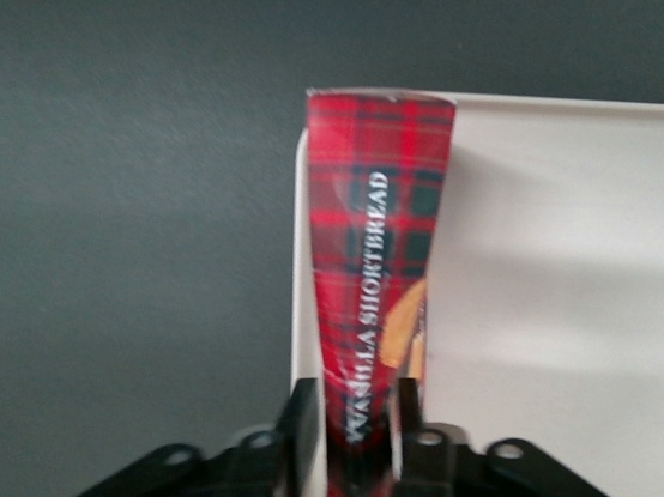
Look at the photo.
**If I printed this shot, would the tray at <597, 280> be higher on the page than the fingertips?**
yes

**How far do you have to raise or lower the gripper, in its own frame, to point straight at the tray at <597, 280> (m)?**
up 0.025

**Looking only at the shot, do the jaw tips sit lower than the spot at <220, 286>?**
yes

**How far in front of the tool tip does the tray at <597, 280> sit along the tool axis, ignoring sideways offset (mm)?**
76

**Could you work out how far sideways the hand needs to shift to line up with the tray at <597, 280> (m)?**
right 0.119

